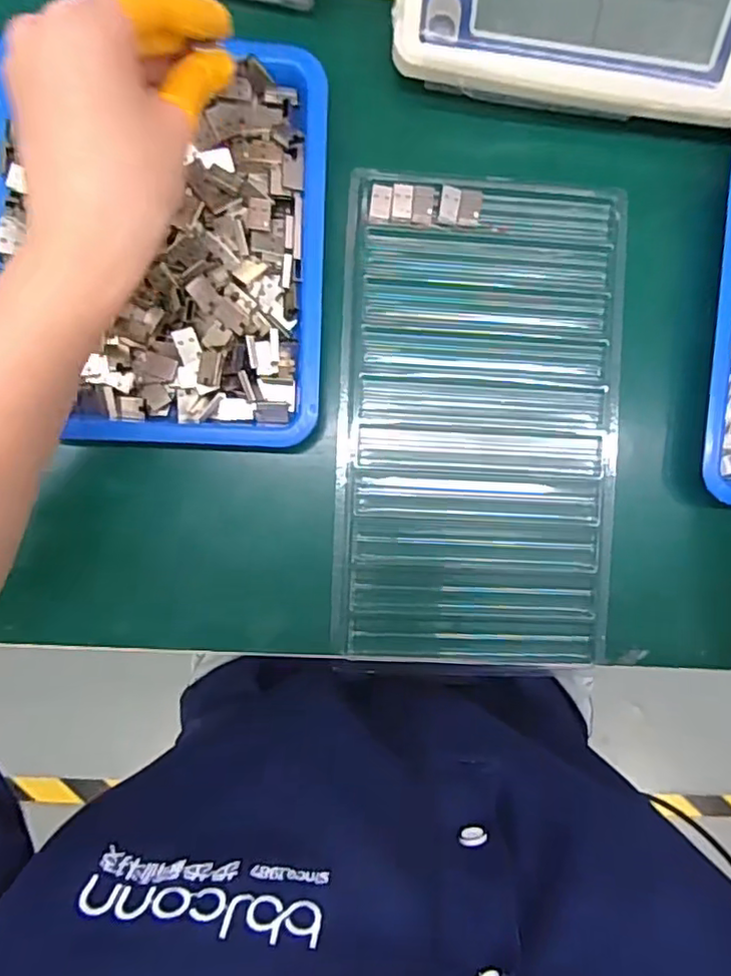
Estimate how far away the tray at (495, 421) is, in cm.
36.7
